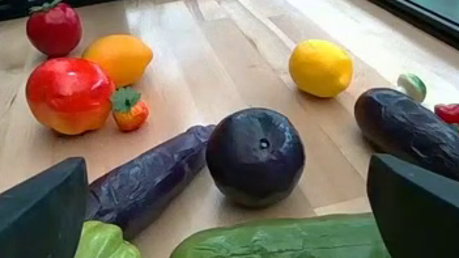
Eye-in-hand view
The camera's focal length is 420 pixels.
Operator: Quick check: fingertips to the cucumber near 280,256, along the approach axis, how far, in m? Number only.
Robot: 0.084
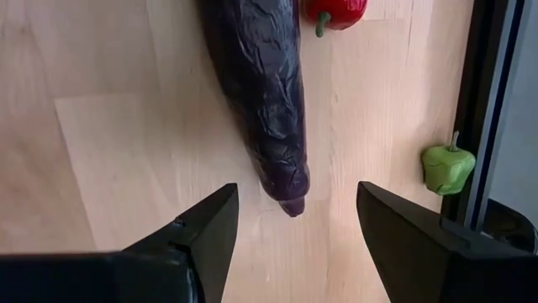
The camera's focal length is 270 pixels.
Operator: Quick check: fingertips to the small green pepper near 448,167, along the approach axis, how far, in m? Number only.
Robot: 0.065
